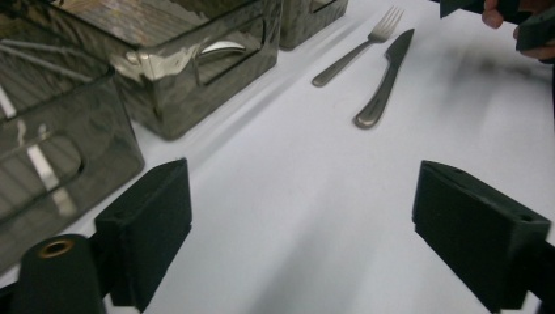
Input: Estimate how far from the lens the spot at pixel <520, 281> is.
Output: ~6.6cm
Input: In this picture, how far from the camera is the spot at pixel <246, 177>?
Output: ~20.5cm
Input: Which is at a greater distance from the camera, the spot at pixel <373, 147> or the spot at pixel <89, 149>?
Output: the spot at pixel <373, 147>
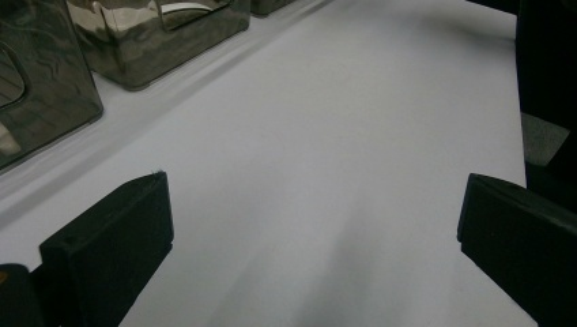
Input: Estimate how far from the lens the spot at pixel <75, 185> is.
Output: ~15.6cm
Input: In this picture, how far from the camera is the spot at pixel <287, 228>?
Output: ~15.8cm
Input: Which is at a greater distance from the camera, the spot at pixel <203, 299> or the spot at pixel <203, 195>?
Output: the spot at pixel <203, 195>
